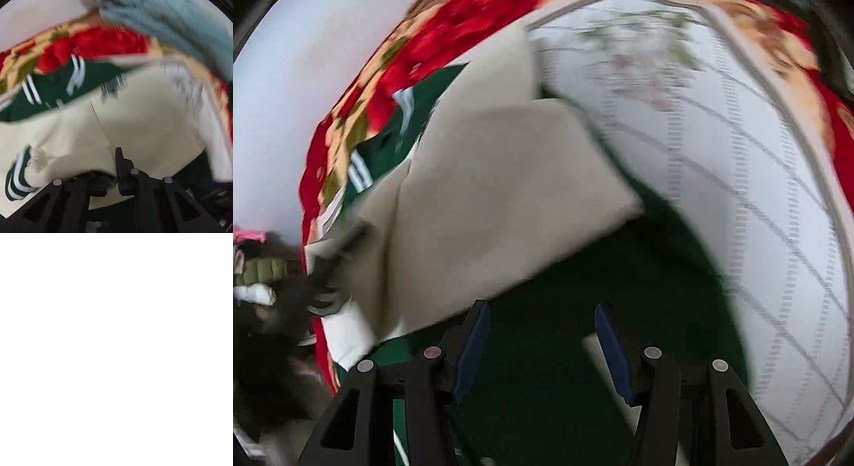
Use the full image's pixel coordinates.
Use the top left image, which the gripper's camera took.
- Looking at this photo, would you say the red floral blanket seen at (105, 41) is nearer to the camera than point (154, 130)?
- No
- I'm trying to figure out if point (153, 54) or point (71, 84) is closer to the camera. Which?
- Point (71, 84)
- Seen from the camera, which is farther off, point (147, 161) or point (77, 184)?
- Point (147, 161)
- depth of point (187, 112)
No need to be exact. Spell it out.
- Twenty-three centimetres
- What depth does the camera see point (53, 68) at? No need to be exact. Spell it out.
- Twenty-nine centimetres
